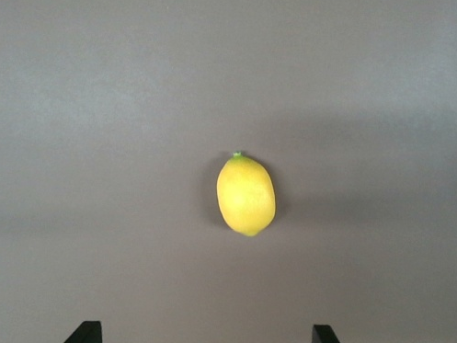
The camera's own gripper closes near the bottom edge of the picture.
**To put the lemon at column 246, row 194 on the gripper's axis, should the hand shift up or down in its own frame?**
up

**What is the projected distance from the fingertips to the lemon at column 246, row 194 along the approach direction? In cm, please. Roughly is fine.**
21 centimeters

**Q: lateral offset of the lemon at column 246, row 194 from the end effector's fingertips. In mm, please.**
28 millimeters to the right

